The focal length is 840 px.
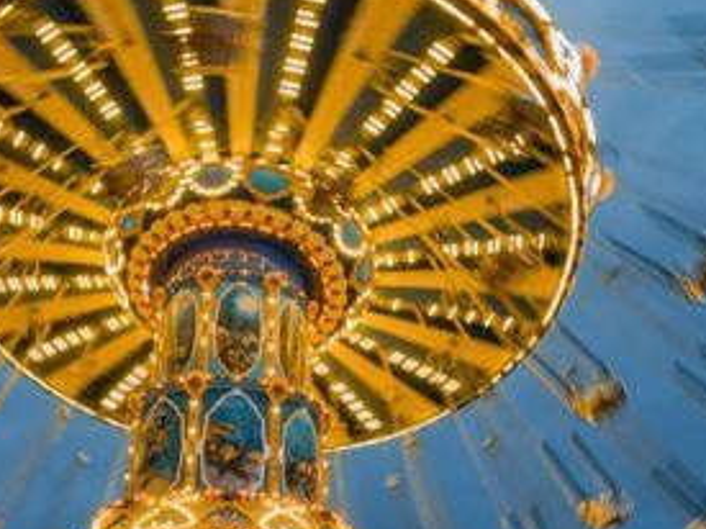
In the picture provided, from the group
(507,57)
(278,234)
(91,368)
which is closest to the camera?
(507,57)

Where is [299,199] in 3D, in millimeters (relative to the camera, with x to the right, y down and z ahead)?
(-792, -931, 11848)

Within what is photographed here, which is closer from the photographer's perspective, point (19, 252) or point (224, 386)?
point (224, 386)

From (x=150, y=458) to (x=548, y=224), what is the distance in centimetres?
647

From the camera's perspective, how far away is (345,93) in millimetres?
11209

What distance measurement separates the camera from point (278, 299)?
11363 mm

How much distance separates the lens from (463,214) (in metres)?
12.9

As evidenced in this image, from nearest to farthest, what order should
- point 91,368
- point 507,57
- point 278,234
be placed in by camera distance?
1. point 507,57
2. point 278,234
3. point 91,368

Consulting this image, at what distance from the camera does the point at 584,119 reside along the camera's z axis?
36.4 feet

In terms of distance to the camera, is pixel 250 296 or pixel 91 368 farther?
pixel 91 368

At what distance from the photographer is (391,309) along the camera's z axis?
49.0 feet

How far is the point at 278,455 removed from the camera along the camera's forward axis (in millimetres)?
10111

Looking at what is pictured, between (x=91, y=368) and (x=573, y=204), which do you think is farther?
(x=91, y=368)

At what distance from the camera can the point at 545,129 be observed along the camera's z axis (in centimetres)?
1062

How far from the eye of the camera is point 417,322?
49.2 feet

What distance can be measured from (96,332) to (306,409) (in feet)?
19.0

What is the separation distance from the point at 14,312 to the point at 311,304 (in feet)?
17.5

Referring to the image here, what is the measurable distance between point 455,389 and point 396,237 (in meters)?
3.83

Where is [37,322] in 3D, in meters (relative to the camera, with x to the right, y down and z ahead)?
(-5.51, 1.00, 14.09)

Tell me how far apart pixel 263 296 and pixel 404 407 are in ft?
20.3

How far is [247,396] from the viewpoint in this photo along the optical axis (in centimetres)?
1034

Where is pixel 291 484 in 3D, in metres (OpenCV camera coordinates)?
(-0.77, 2.66, 10.16)

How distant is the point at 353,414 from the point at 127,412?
453 cm
